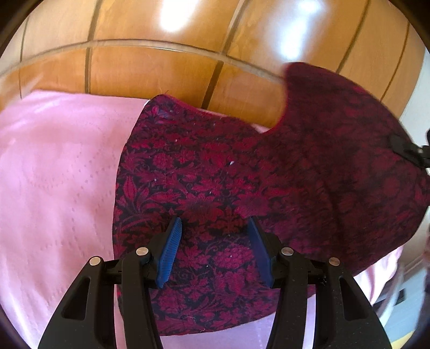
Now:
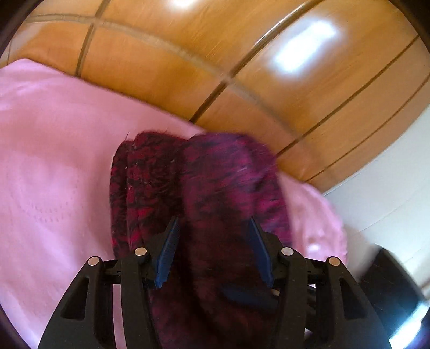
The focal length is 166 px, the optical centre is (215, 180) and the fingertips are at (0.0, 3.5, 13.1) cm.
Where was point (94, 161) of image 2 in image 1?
[103, 141]
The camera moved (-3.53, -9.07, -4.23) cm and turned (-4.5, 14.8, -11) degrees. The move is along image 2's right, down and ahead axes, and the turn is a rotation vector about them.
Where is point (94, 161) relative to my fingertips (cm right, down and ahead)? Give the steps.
In image 1: (103, 141)
Lens distortion: too large to triangulate
Estimated depth ≈ 20.3 cm
Right of the camera ≈ -18.6 cm
Down from the camera ≈ -2.9 cm
Offset = (right, down, depth) − fingertips = (-18.6, -2.9, 20.3) − (0.0, 3.5, 13.1) = (-18.6, -6.4, 7.2) cm
Is that point where the fingertips would close? no
